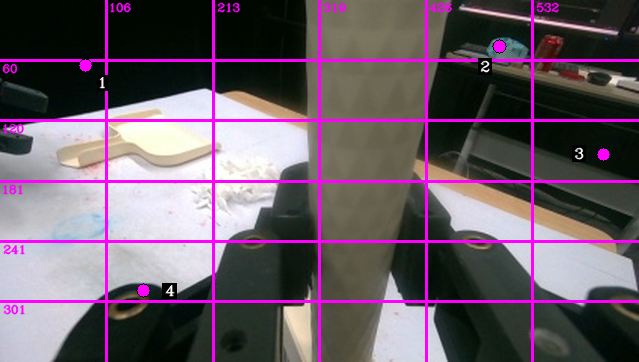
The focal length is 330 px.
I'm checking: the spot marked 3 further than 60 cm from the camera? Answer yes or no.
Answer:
Yes.
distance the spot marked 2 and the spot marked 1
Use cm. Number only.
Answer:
147.1
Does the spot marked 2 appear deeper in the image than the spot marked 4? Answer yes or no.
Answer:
Yes.
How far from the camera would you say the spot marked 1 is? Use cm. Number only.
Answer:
110.5
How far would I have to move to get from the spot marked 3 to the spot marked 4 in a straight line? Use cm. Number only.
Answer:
183.8
